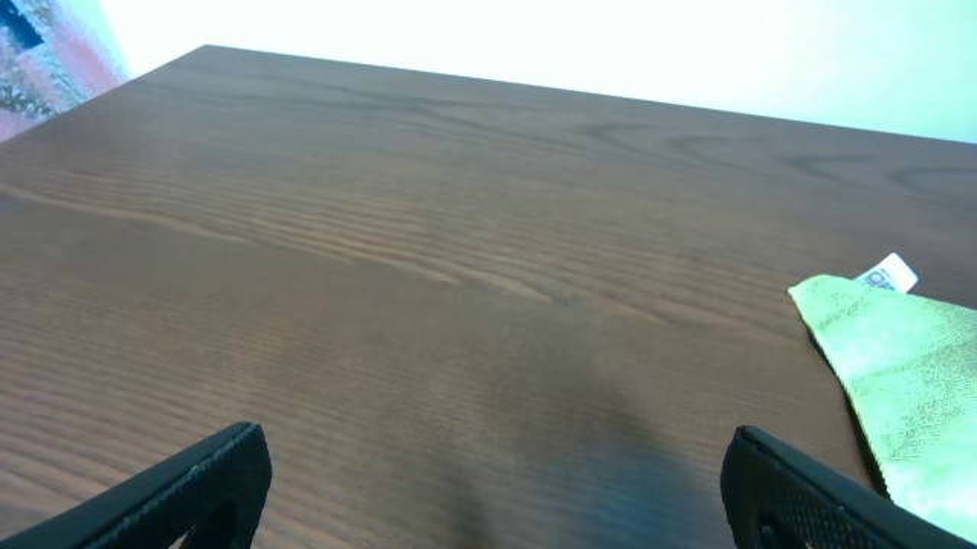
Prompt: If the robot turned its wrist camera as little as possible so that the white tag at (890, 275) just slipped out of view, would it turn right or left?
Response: left

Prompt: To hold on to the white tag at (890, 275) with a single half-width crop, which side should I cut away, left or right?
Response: left

